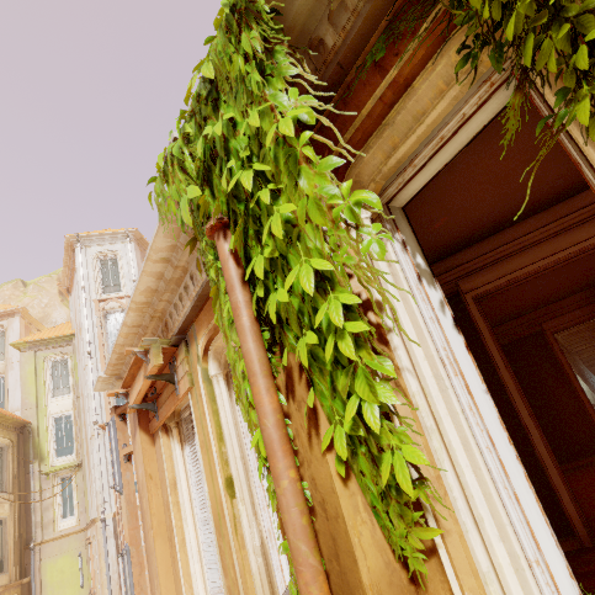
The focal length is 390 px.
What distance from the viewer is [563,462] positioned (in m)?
8.87

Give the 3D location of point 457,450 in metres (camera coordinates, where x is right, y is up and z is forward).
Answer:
(0.90, -0.85, 2.08)

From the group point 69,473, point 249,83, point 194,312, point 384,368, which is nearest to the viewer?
point 384,368

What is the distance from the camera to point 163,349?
5530 millimetres

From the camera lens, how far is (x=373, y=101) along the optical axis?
2490 mm

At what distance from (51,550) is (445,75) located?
1132 inches

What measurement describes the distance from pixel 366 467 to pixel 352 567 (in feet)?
1.74

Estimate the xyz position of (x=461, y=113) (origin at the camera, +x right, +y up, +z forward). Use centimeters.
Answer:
(95, 105, 228)

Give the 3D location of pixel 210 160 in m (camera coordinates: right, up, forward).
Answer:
(-0.64, 1.01, 3.08)

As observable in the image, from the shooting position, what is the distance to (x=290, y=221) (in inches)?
97.6

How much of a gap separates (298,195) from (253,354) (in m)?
1.04

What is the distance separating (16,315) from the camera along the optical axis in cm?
3328

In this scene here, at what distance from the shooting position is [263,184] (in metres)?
2.61

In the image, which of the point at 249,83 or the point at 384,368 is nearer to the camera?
the point at 384,368

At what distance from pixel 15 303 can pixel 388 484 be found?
55.1 meters

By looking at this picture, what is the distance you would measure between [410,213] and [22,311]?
37.2 meters

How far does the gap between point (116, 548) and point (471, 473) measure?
70.4 ft

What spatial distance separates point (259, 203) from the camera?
2.68m

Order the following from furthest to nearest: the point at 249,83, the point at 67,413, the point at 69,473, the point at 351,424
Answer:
the point at 67,413
the point at 69,473
the point at 249,83
the point at 351,424

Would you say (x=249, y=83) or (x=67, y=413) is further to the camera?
(x=67, y=413)

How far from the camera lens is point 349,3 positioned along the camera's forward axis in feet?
8.04

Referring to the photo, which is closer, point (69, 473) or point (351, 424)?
point (351, 424)

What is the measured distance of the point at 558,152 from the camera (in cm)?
402
